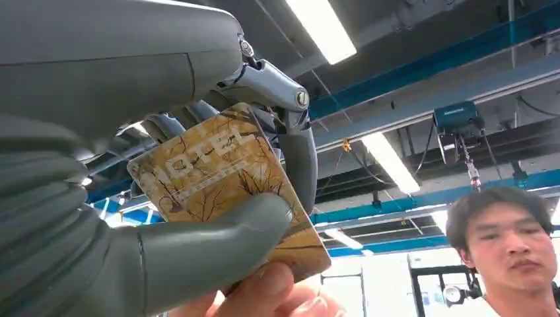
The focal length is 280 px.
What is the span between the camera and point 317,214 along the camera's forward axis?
11.689ft

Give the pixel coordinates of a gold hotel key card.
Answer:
[225,191]

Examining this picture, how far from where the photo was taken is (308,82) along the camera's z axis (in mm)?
2197
